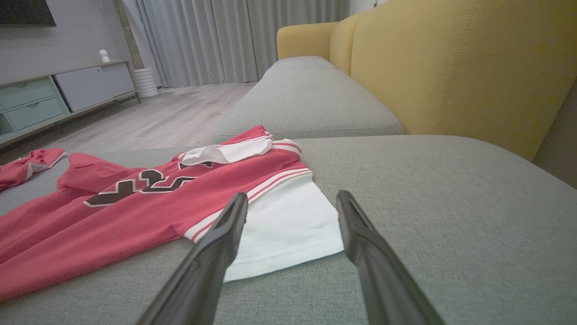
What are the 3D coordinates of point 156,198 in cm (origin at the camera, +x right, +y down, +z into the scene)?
(-14.8, 1.9, 24.7)

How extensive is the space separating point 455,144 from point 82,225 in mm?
539

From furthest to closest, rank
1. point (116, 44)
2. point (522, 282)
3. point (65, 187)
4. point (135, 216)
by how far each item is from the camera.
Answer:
point (116, 44) > point (65, 187) > point (135, 216) > point (522, 282)

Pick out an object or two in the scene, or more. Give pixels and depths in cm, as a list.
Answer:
- yellow backrest (451,67): 47.6 cm

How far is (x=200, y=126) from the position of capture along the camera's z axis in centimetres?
177.2

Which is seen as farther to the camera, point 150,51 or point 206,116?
point 150,51

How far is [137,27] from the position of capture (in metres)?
3.010

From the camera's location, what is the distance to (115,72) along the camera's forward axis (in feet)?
7.718

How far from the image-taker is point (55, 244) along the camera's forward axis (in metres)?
0.210

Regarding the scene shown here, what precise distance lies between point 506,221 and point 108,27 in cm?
382.7

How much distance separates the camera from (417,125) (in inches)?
23.22

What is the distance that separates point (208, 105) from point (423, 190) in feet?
8.076

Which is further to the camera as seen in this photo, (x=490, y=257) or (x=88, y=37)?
(x=88, y=37)

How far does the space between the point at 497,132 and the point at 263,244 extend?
0.638 meters

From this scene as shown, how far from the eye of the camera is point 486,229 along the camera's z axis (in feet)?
0.689

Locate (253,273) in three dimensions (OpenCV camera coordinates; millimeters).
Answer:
(-29, 76, 183)

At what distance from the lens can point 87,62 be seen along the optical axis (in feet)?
7.591

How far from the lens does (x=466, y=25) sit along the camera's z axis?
43.1 cm
